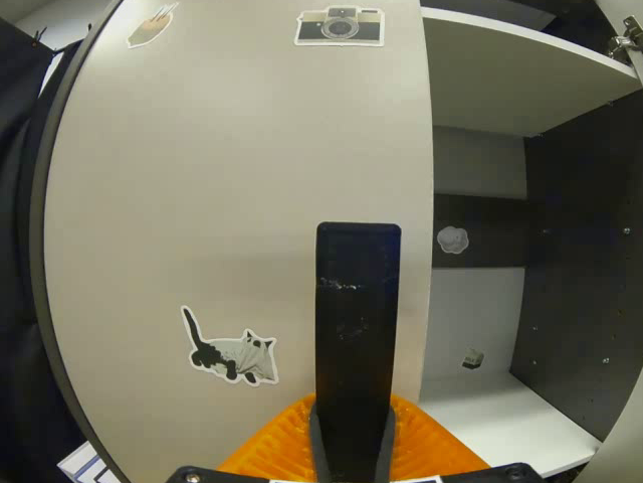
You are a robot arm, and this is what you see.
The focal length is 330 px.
Operator: Quick check: how far is point (x=420, y=161) from the cat sticker at pixel (x=232, y=356)?
Robot: 15 centimeters
Operator: Could you estimate how far point (x=285, y=143) is from the camera?
Robot: 15 centimeters
Operator: From the camera, how far is the cat sticker at pixel (x=232, y=356)?
Robot: 16 centimeters
Operator: how far away is point (x=420, y=161) from the camera in this shot
Robot: 15 centimeters
Operator: please estimate depth for point (x=237, y=372)
Robot: 16 centimeters
Operator: What's the depth to point (x=197, y=112)?
Robot: 16 centimeters
Operator: Report the depth value at point (x=275, y=44).
Robot: 15 centimeters
Operator: dist point (x=197, y=112) to point (x=130, y=373)?
Robot: 19 centimeters
